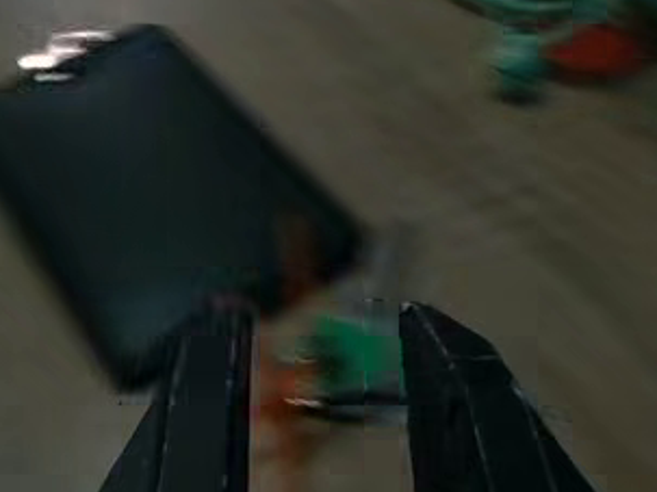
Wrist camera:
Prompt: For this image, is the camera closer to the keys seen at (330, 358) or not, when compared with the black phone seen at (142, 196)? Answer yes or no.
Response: Yes.

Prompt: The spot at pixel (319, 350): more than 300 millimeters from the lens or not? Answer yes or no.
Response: No.

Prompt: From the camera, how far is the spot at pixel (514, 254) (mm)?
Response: 198 millimeters.

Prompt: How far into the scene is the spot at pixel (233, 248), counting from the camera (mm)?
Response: 198 millimeters.

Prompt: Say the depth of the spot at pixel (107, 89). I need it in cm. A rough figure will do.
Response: 23 centimeters.

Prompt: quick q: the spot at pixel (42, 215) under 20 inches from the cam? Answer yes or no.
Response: Yes.

